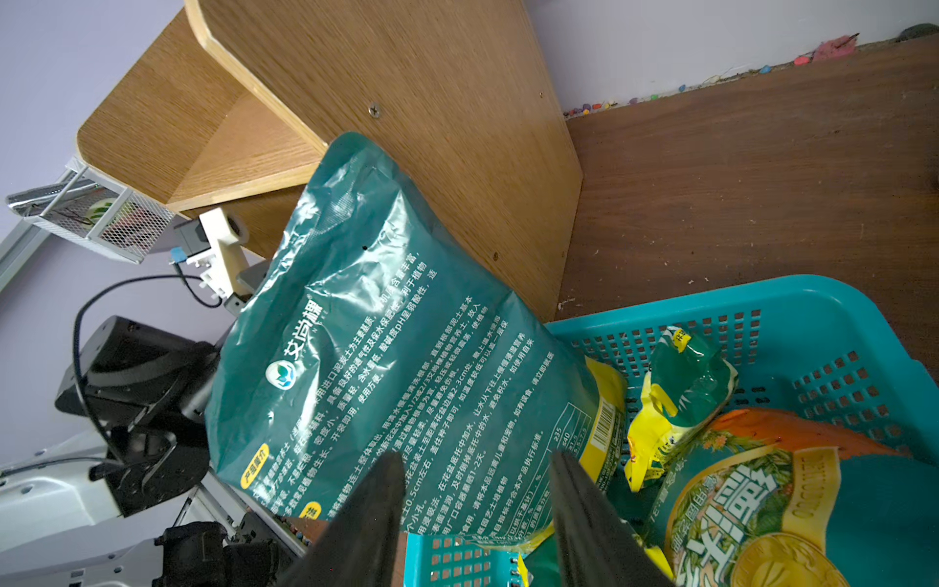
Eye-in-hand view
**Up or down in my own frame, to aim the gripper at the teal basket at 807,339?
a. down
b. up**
a.

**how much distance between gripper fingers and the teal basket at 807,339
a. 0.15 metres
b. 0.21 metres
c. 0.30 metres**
c.

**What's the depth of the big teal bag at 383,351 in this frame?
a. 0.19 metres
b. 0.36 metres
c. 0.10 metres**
a.

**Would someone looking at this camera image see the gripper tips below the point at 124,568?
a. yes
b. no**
b.

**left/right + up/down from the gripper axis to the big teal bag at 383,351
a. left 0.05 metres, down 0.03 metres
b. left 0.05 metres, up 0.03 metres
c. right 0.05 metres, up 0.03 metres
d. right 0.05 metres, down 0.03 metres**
a.

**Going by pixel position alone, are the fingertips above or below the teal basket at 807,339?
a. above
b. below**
b.

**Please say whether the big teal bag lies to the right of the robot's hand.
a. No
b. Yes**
a.

